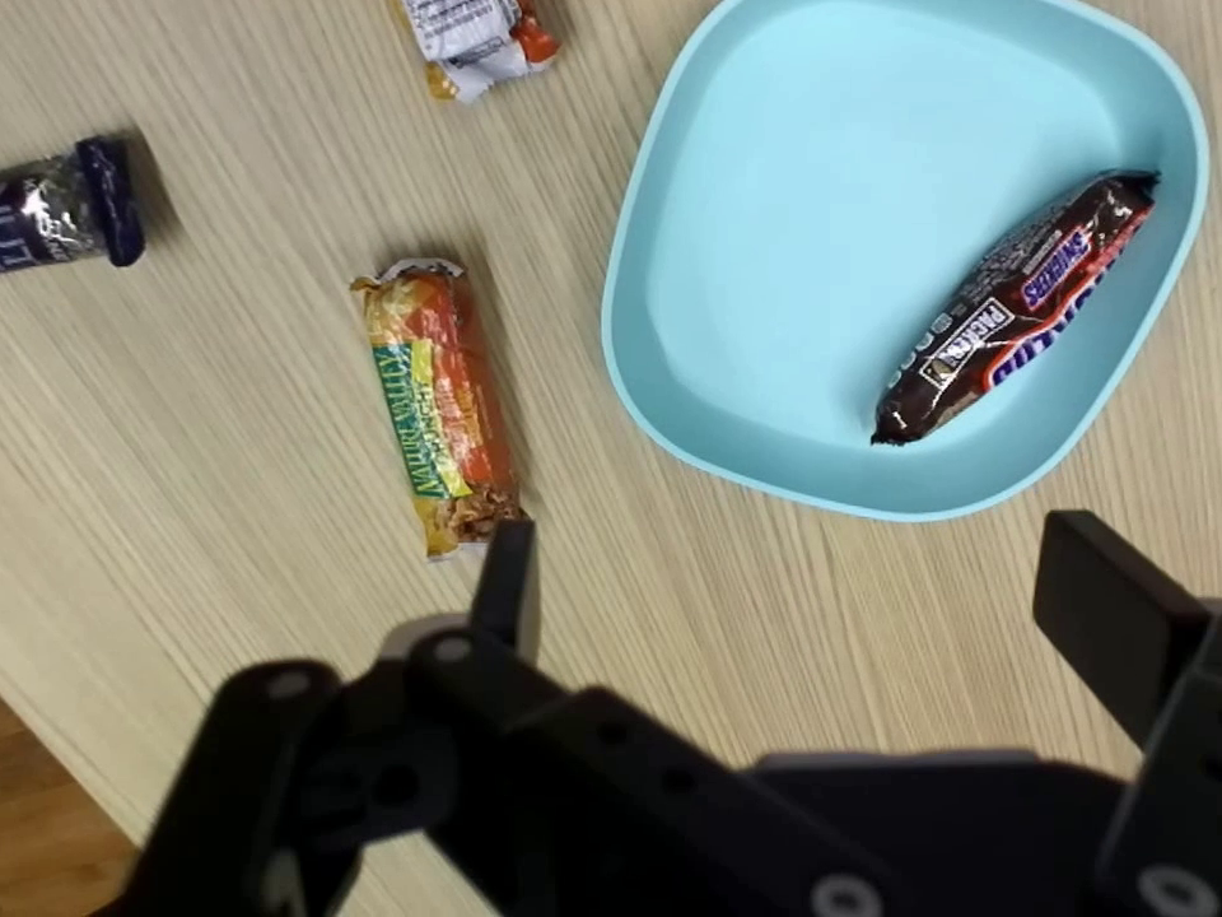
Measure the width of the nut bar near [1021, 294] from the image.
Answer:
0.037 m
